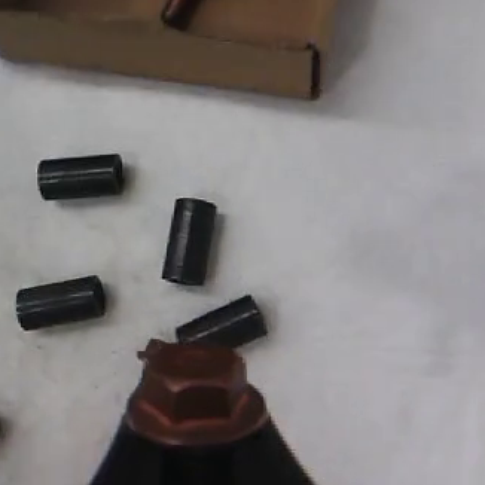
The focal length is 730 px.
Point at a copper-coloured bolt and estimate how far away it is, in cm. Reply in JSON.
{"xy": [194, 399], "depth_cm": 10.0}
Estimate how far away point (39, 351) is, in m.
0.306
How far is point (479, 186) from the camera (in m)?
0.288
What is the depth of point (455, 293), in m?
0.284
